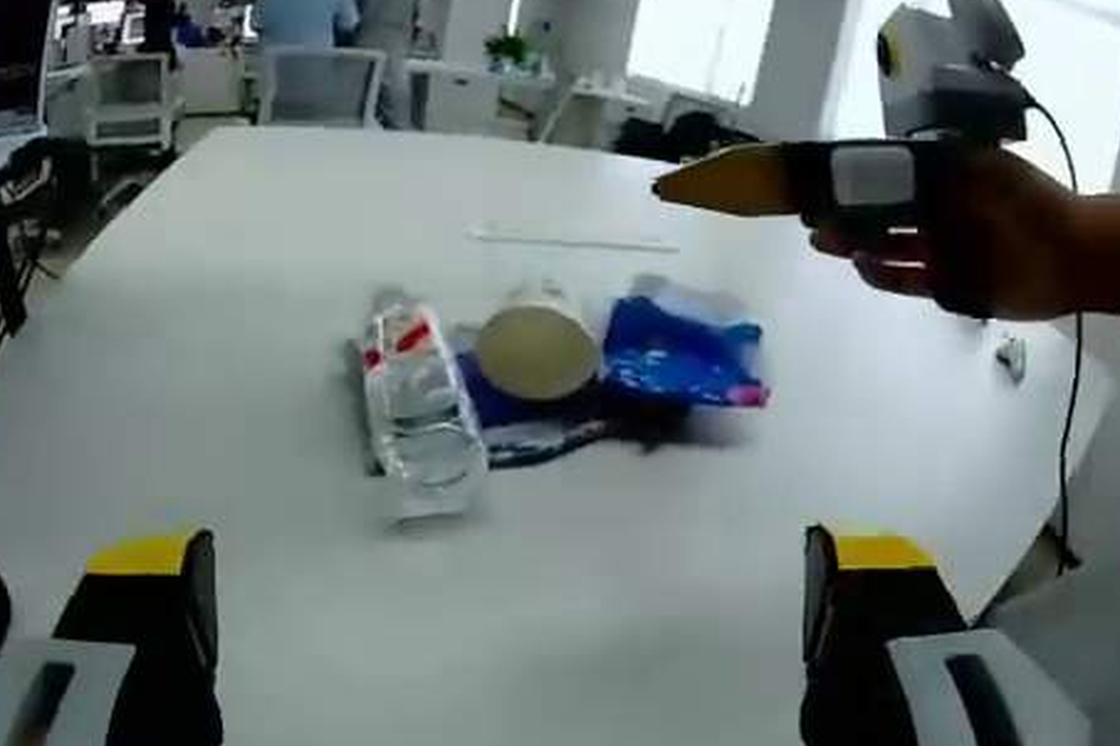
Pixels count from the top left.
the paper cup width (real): 7.4 centimetres
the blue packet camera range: 36.5 centimetres
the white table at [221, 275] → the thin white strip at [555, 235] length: 39.4 centimetres
